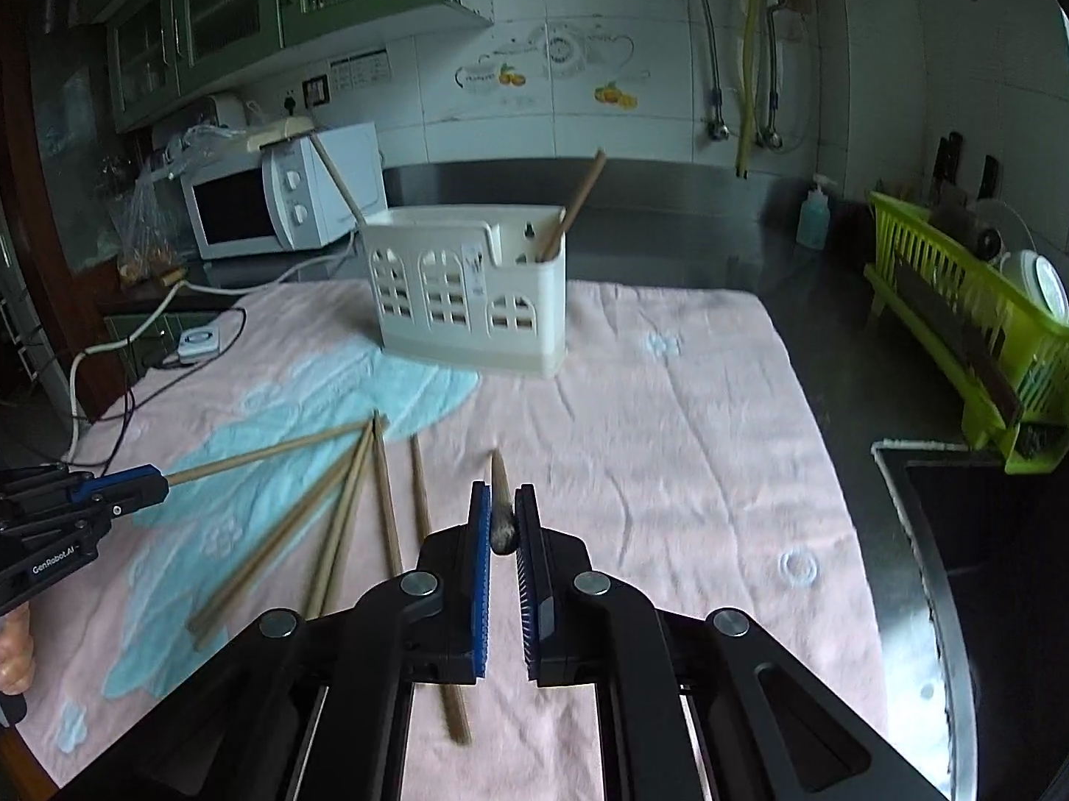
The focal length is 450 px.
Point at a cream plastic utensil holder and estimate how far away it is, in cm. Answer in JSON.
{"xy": [459, 282], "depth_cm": 39.1}
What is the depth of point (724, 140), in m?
0.856
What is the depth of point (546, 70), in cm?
87.4
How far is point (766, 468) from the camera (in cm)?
29.3
